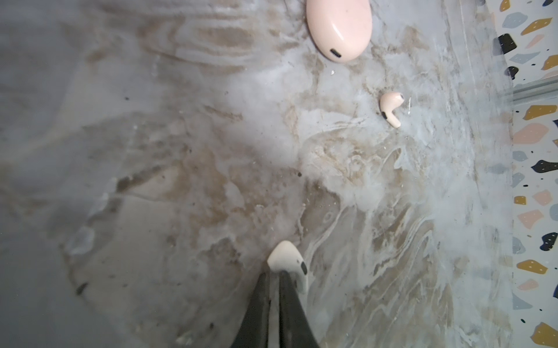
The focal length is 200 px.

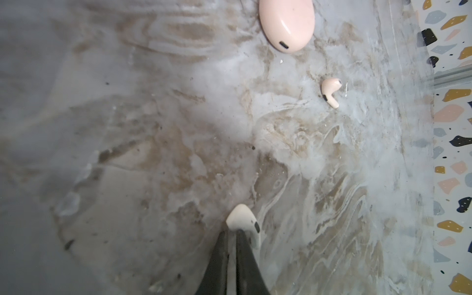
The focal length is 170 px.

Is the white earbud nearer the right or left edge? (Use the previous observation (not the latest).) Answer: right
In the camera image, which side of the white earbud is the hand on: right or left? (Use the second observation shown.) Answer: left
